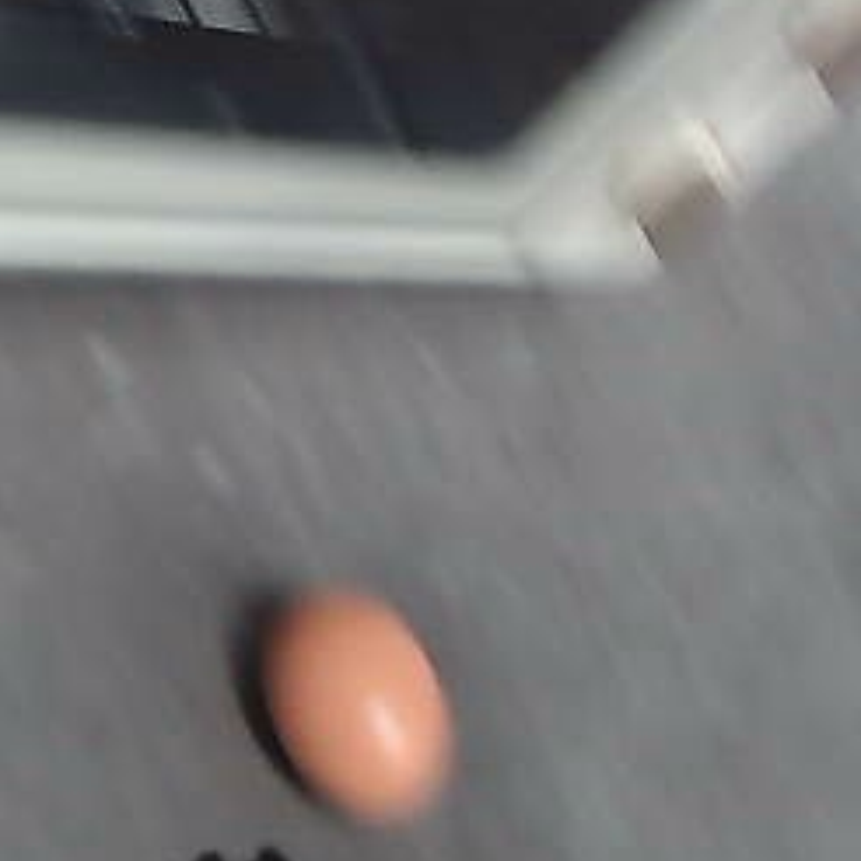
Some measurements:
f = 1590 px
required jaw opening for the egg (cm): 4.5
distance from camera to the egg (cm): 39.3
